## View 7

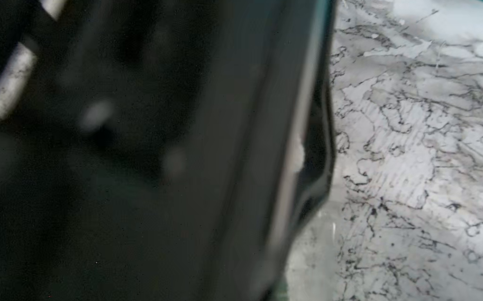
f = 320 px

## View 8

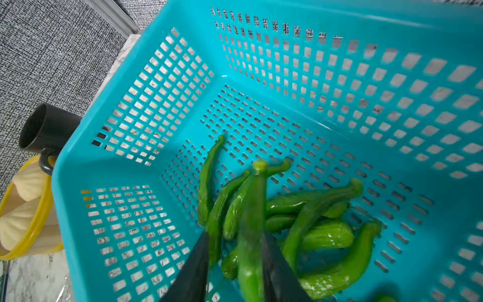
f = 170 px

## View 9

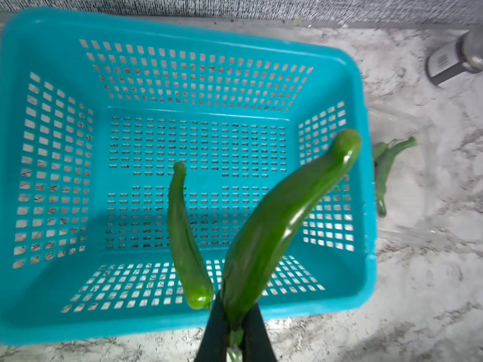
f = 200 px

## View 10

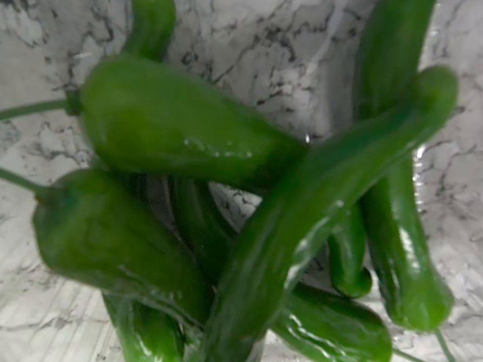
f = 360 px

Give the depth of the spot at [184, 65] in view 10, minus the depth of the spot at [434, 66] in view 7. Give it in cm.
-13.1 centimetres
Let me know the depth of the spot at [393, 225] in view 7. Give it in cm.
Roughly 19.8 centimetres
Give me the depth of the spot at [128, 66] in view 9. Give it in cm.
Roughly 21.5 centimetres
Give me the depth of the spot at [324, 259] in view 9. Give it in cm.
Roughly 25.7 centimetres
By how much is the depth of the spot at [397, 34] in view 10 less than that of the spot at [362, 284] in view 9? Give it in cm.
13.0 centimetres
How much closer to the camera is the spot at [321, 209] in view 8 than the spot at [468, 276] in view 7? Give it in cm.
3.8 centimetres
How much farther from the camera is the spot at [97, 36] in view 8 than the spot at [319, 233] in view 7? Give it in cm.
23.7 centimetres
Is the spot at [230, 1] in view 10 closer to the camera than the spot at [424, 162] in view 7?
Yes
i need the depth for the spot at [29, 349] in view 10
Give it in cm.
Roughly 12.8 centimetres
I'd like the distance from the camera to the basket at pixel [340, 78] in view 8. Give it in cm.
Roughly 14.0 centimetres
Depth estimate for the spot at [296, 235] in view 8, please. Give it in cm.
Roughly 13.5 centimetres
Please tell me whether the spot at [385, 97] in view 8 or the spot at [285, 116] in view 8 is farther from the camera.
The spot at [285, 116] in view 8
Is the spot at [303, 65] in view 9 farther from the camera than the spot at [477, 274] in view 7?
Yes
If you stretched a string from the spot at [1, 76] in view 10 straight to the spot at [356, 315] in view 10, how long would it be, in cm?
Roughly 11.6 centimetres
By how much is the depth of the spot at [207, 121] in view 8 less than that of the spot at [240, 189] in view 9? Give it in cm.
4.7 centimetres
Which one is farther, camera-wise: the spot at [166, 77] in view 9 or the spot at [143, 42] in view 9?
The spot at [166, 77] in view 9
